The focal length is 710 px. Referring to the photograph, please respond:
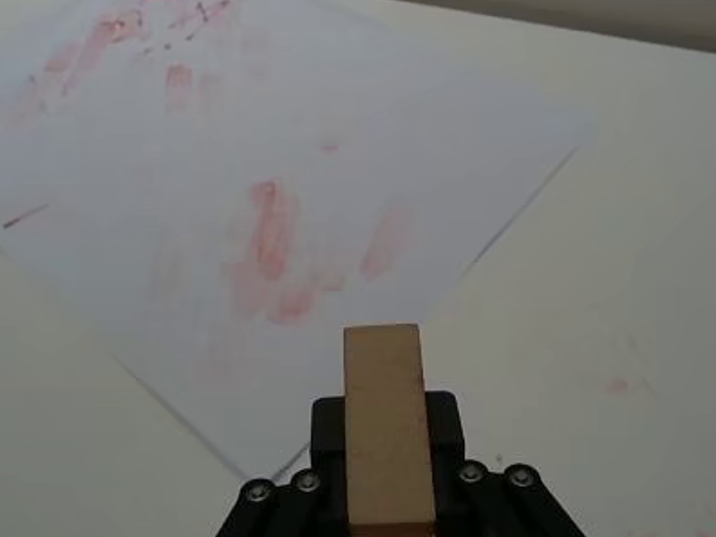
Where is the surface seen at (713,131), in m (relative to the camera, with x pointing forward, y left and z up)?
(0.293, -0.150, 0.058)

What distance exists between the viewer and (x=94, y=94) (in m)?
0.340

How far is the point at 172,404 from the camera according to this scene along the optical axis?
0.255 meters

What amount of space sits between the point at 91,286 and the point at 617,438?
20.3 centimetres

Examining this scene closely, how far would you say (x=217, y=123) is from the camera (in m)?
0.323

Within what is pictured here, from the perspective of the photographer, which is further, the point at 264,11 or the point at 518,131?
the point at 264,11

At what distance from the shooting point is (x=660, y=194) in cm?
27.9

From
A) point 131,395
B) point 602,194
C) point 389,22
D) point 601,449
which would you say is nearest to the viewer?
point 601,449

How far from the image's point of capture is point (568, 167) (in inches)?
11.44

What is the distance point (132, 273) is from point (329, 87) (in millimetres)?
123

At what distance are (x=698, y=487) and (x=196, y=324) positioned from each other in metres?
0.180

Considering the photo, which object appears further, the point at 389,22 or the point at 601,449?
the point at 389,22

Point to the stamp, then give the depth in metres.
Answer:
[387, 433], 0.153 metres

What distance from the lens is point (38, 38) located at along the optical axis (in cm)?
36.7

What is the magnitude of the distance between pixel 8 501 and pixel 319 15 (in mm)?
257

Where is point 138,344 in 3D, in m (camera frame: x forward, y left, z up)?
(0.268, 0.082, -0.028)

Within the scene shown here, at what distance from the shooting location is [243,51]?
0.347 metres

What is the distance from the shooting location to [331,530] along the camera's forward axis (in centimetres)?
14.5

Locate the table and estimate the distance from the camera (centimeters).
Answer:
[640, 389], 23.9 centimeters
